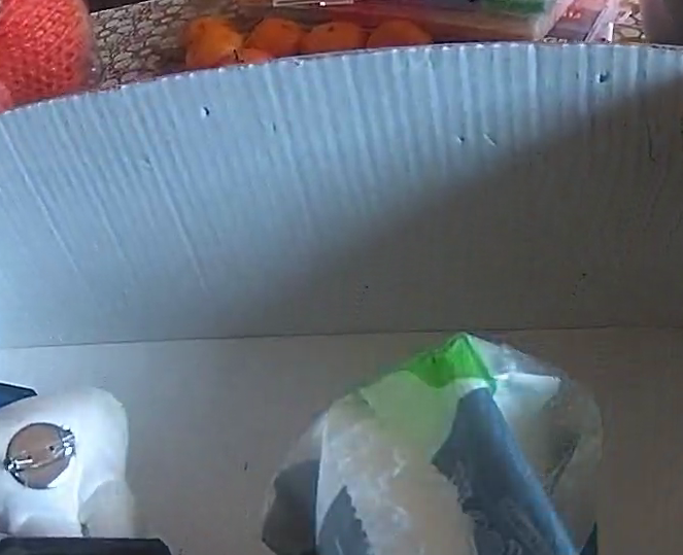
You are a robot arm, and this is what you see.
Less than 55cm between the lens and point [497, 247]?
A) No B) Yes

B) Yes

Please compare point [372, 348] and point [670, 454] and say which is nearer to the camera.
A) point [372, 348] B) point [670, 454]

B) point [670, 454]

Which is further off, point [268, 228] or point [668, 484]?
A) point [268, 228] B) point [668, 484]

A) point [268, 228]

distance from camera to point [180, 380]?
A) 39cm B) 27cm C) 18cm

B) 27cm

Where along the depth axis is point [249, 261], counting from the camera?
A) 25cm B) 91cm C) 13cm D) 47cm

A) 25cm

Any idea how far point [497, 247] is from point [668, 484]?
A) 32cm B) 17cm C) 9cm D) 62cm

C) 9cm

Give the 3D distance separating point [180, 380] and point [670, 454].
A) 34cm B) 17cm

B) 17cm

